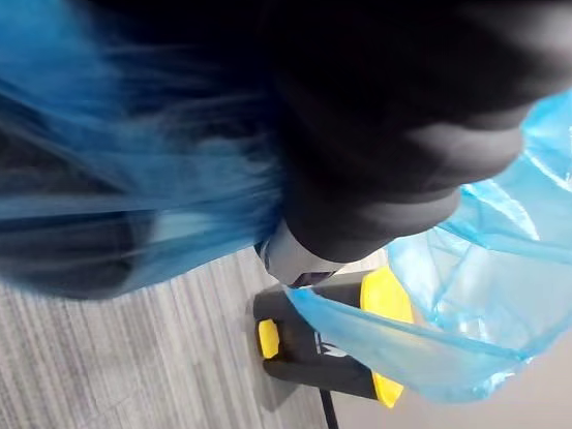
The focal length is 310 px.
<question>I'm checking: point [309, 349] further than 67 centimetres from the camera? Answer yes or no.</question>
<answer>yes</answer>
